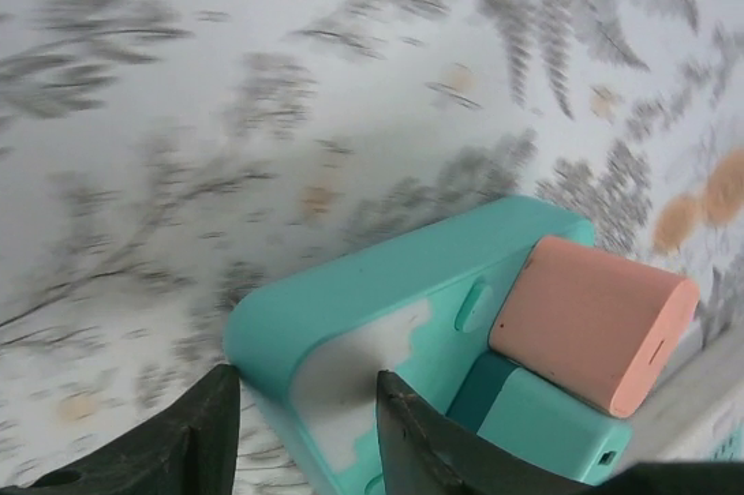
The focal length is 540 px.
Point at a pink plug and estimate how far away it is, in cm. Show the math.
Position in the image: (591, 323)
Opposite edges: (518, 276), (669, 358)
Apparent size = sqrt((669 - 518)^2 + (358 - 276)^2) = 172 px
True size ≈ 4.9 cm
Distance from the camera = focal length * true size / apparent size = 540 * 4.9 / 172 = 15.4 cm
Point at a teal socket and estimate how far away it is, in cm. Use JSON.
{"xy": [378, 295], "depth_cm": 14.3}
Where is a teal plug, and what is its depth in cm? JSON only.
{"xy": [553, 427], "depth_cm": 15.4}
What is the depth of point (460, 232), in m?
0.172
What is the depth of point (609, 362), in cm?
14.6
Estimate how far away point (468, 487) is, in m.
0.067
